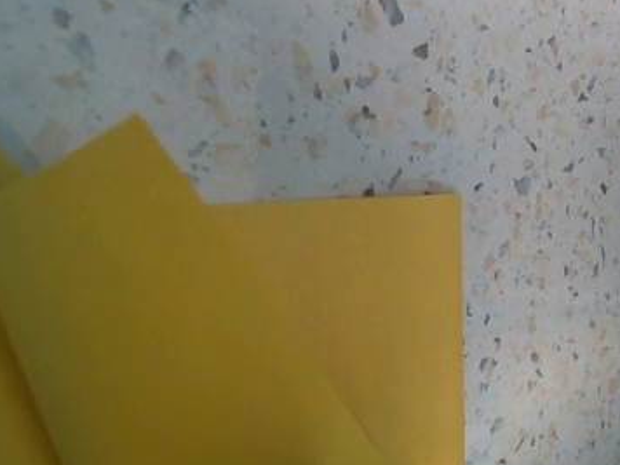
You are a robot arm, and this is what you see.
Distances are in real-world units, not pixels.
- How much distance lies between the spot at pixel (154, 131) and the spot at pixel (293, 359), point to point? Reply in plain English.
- 0.033m or so.
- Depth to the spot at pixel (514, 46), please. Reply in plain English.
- The spot at pixel (514, 46) sits about 0.111m away.
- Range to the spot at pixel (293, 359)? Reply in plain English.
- Around 0.088m.
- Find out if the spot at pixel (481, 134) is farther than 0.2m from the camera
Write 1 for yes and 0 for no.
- 0
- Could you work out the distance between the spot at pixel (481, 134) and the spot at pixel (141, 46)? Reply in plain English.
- About 0.056m, straight-line.
